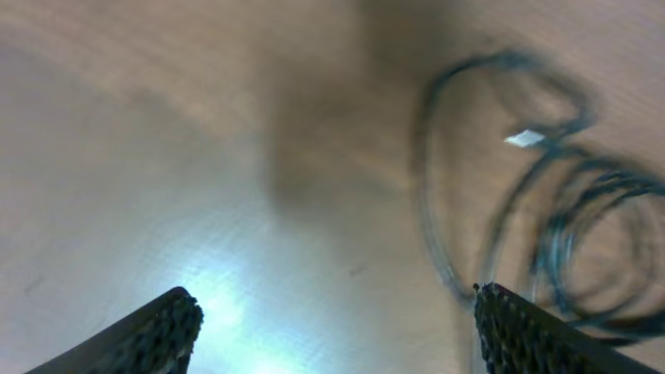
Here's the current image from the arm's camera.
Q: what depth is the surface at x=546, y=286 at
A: 22.9 cm.
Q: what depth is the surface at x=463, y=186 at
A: 21.9 cm.
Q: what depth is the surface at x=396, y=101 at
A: 21.2 cm.
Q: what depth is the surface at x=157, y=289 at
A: 19.3 cm.
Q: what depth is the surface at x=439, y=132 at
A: 21.6 cm.
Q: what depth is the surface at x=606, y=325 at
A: 23.6 cm.
